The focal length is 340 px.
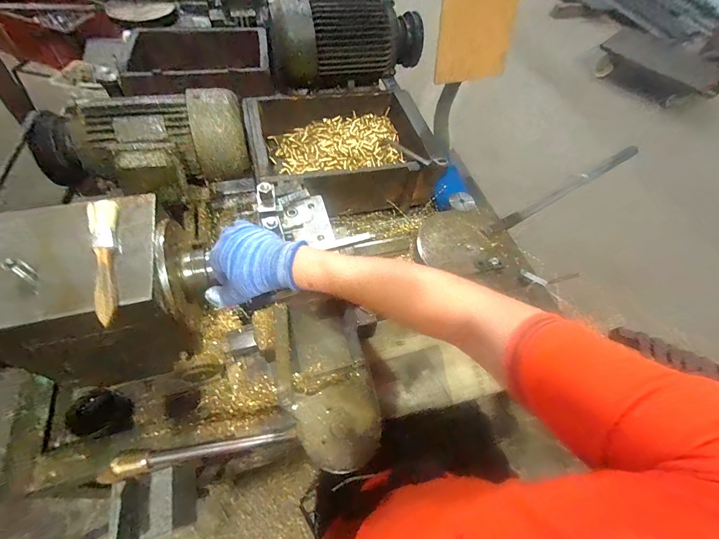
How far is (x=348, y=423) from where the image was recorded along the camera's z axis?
0.419 m

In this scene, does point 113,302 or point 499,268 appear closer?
point 113,302

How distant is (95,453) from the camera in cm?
53.6

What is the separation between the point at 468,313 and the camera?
31.9 cm

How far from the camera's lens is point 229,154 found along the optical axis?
2.123 feet

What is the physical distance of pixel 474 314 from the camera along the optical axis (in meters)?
0.316

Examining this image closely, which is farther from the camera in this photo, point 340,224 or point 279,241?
point 340,224

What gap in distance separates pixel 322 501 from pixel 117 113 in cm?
74.9

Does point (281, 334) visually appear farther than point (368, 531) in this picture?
Yes

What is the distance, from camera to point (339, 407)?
429 millimetres

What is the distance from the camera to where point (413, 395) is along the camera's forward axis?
0.614m

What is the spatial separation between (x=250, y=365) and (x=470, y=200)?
0.579 m

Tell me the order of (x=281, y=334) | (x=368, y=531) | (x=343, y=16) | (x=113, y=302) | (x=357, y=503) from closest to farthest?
(x=113, y=302), (x=368, y=531), (x=281, y=334), (x=357, y=503), (x=343, y=16)

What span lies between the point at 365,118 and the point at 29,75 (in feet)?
4.210

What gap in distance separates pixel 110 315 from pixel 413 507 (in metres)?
0.369

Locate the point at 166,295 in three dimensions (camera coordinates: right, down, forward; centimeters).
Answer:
(-22.0, 3.0, 38.6)

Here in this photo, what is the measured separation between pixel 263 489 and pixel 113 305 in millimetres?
1065

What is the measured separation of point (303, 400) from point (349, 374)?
75 mm

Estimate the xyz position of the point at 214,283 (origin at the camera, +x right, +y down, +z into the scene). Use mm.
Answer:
(-191, 18, 445)

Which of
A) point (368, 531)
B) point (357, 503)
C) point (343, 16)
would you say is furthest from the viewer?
point (343, 16)

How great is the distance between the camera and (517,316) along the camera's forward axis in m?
0.305

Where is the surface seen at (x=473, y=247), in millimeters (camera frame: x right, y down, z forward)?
(208, -40, 618)

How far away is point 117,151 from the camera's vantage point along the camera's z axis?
1.849 ft
